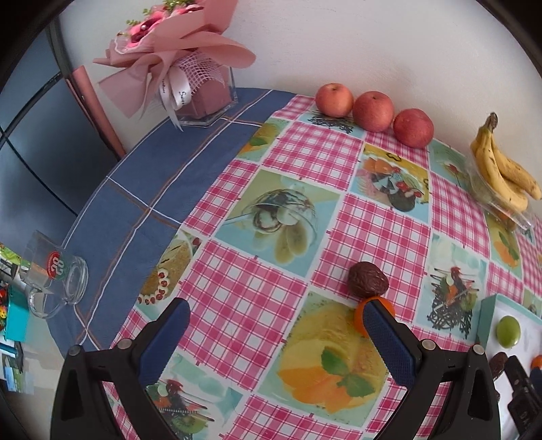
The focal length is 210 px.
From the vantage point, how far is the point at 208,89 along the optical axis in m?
0.30

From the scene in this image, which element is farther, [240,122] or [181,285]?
[240,122]

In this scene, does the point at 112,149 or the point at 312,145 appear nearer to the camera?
the point at 312,145

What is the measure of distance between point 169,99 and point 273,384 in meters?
0.42

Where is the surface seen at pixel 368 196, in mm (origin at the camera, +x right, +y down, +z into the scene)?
(119, -54, 242)

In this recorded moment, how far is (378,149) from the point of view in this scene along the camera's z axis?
282mm

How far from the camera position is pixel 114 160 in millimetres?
966

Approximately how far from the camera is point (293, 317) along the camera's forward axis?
190 millimetres

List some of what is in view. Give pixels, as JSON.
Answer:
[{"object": "small orange", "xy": [359, 317]}, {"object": "glass mug", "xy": [54, 274]}, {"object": "glass vase", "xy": [190, 68]}]

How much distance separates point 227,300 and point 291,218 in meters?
0.12

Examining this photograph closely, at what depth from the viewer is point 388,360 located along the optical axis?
7.2 cm

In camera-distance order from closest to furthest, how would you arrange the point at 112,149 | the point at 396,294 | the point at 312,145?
the point at 396,294
the point at 312,145
the point at 112,149

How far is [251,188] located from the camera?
0.26 meters

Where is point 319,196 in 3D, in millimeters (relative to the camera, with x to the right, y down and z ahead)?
(56, -52, 249)

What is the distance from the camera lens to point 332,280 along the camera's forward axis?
20.3cm

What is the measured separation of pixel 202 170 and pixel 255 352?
259 millimetres

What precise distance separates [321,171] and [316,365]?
23.2cm

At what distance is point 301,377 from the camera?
16.2cm
